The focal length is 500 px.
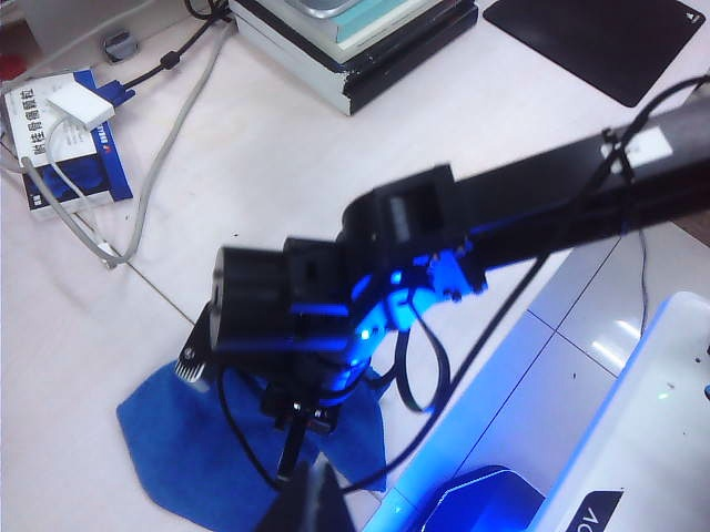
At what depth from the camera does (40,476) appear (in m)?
0.421

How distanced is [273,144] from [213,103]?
9.9 cm

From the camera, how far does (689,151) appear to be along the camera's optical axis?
221 mm

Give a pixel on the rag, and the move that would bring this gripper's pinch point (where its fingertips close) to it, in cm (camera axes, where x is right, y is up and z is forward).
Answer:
[189,454], offset (-14.2, -12.4, 34.1)

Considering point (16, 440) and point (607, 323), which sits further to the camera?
point (607, 323)

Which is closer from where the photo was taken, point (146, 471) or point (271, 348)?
point (271, 348)

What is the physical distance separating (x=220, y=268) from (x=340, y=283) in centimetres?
6.6

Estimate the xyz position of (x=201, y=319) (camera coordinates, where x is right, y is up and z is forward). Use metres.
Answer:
(-0.122, -0.039, 0.378)

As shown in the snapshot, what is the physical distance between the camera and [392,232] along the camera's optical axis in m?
0.242

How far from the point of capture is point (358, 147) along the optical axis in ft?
2.087

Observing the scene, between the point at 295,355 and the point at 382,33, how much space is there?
48.2 cm

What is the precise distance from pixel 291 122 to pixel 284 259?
0.403 meters

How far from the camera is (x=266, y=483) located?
43.2 cm

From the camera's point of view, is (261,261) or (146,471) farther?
(146,471)

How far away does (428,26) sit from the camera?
2.290ft

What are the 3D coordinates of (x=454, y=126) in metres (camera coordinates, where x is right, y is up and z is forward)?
(0.120, 0.188, 0.675)

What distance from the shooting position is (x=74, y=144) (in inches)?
21.88

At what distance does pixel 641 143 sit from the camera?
227 millimetres
